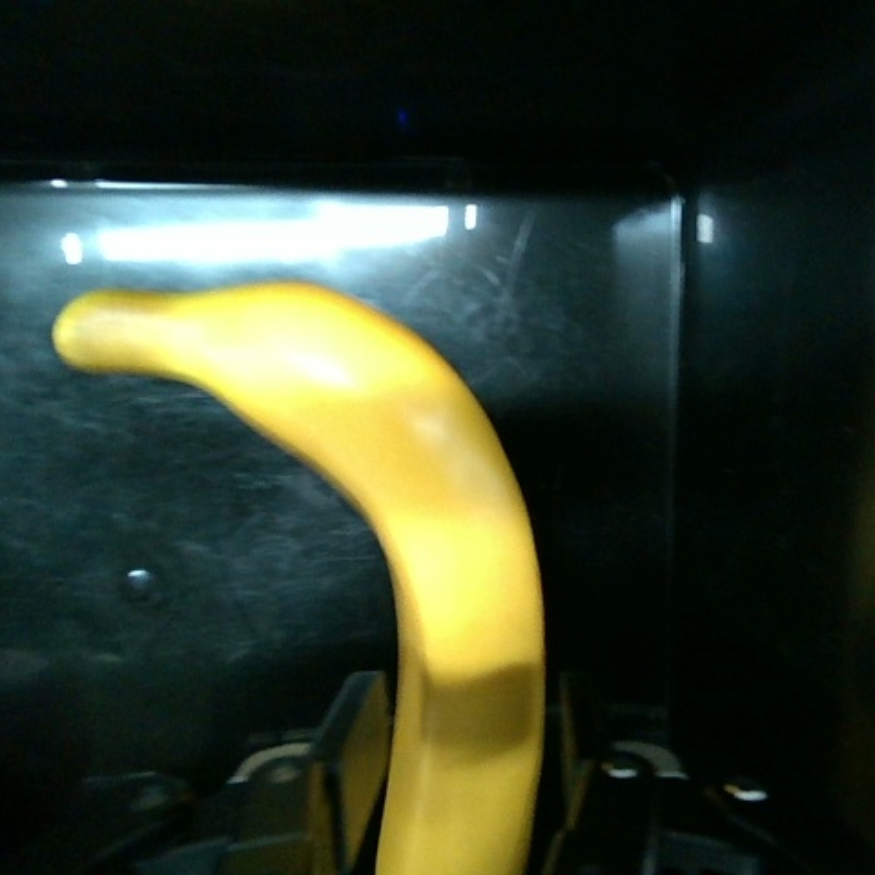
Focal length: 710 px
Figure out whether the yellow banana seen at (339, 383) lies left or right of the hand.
Left
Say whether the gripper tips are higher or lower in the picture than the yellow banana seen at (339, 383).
Lower
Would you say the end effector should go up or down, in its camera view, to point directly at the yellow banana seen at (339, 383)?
Up
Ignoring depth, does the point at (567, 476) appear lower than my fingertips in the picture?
No
